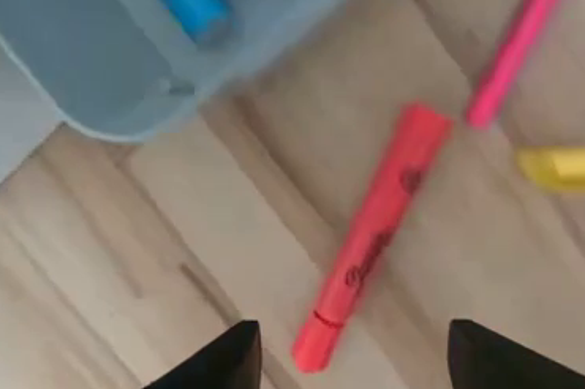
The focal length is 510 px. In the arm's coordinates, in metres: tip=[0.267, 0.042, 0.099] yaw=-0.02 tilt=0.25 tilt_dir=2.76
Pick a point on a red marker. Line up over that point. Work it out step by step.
Red marker: at (367, 239)
Going straight down, the gripper lands at: (398, 237)
Error right in the picture ≈ -0.011 m
Error up in the picture ≈ 0.002 m
Picture right, in the arm's axes = (cos(yaw), sin(yaw)) = (cos(-0.02), sin(-0.02)) = (1.000, -0.020)
Picture up, in the arm's axes = (-sin(yaw), cos(yaw)) = (0.020, 1.000)
Move = error right × picture right + error up × picture up = -0.011 × (1.000, -0.020) + 0.002 × (0.020, 1.000) = (-0.011, 0.002) m
Goal = tip + move = (0.267, 0.042) + (-0.011, 0.002) = (0.256, 0.044) m
Distance to move = √((-0.011)² + 0.002²) = 0.011 m
Lined up already (within 0.02 m)? 0.011 < 0.02, so yes
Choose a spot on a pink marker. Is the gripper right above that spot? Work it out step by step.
Pink marker: at (517, 48)
Going straight down, the gripper lands at: (398, 237)
Error right in the picture ≈ 0.040 m
Error up in the picture ≈ 0.071 m
Picture right, in the arm's axes = (cos(yaw), sin(yaw)) = (cos(-0.02), sin(-0.02)) = (1.000, -0.020)
Picture up, in the arm's axes = (-sin(yaw), cos(yaw)) = (0.020, 1.000)
Move = error right × picture right + error up × picture up = 0.040 × (1.000, -0.020) + 0.071 × (0.020, 1.000) = (0.041, 0.070) m
Goal = tip + move = (0.267, 0.042) + (0.041, 0.070) = (0.308, 0.112) m
Distance to move = √(0.041² + 0.070²) = 0.081 m
Lined up (within 0.02 m)? 0.081 ≥ 0.02, so no
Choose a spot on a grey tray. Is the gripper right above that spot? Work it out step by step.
Grey tray: at (103, 86)
Going straight down, the gripper lands at: (398, 237)
Error right in the picture ≈ -0.086 m
Error up in the picture ≈ 0.057 m
Picture right, in the arm's axes = (cos(yaw), sin(yaw)) = (cos(-0.02), sin(-0.02)) = (1.000, -0.020)
Picture up, in the arm's axes = (-sin(yaw), cos(yaw)) = (0.020, 1.000)
Move = error right × picture right + error up × picture up = -0.086 × (1.000, -0.020) + 0.057 × (0.020, 1.000) = (-0.085, 0.059) m
Goal = tip + move = (0.267, 0.042) + (-0.085, 0.059) = (0.182, 0.101) m
Distance to move = √((-0.085)² + 0.059²) = 0.103 m
Lined up (within 0.02 m)? 0.103 ≥ 0.02, so no
